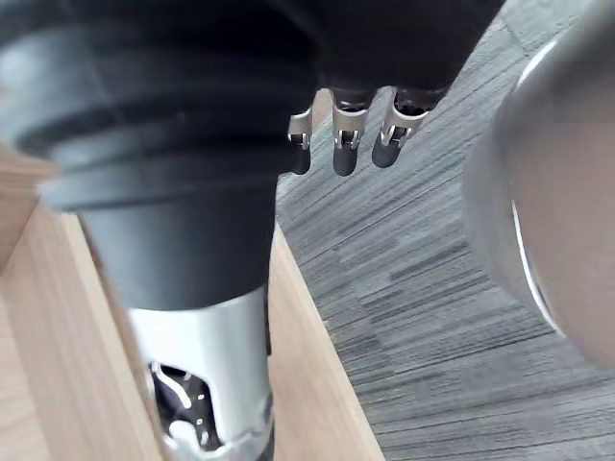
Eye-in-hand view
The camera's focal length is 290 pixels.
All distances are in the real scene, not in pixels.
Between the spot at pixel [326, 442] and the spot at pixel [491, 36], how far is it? ~87.9 centimeters.
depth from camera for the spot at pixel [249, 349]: ~6.5 centimeters.
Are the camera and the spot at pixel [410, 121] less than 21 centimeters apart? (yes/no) Yes.
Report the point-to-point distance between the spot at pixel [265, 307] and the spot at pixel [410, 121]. ~11.8 centimeters.
